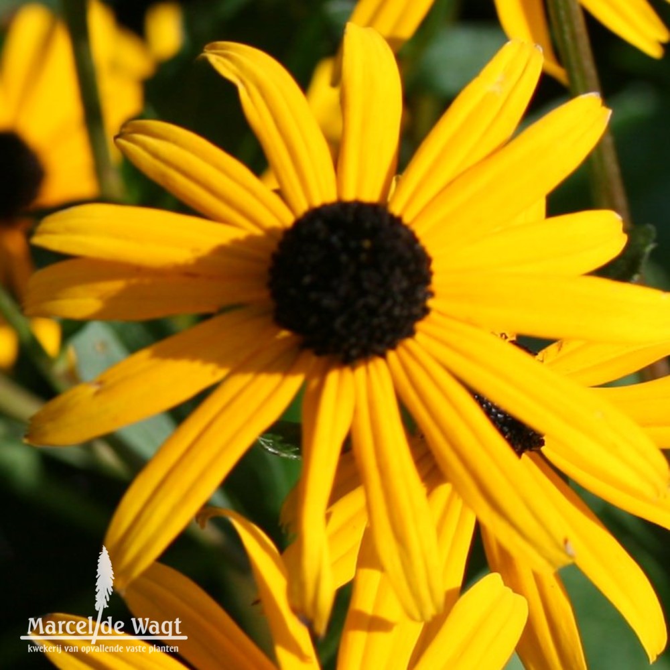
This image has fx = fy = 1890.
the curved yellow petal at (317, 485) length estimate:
3 centimeters
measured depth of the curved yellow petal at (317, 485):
18 centimeters
